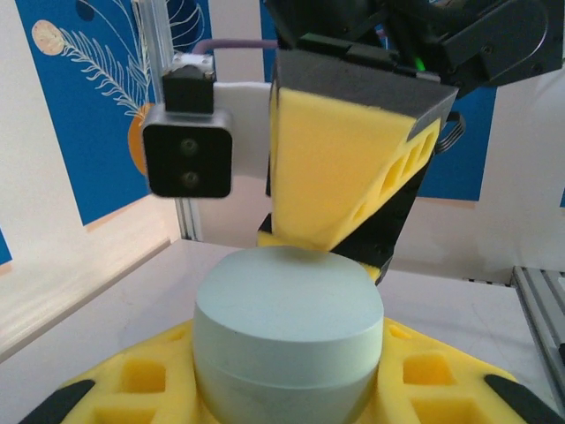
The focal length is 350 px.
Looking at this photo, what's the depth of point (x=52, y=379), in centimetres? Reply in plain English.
The distance between the lens and point (x=52, y=379) is 46.1 centimetres.
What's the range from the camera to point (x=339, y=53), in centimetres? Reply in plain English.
The range from the camera to point (x=339, y=53) is 13.6 centimetres.
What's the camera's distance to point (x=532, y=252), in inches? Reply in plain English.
The z-distance from the camera to point (x=532, y=252) is 24.9 inches.
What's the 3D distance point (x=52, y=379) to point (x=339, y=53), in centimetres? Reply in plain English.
A string stretched from point (x=52, y=379) to point (x=339, y=53) would measure 54.7 centimetres.
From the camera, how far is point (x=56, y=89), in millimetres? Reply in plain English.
Point (x=56, y=89) lies at roughly 559 millimetres from the camera.
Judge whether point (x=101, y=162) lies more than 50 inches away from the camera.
no
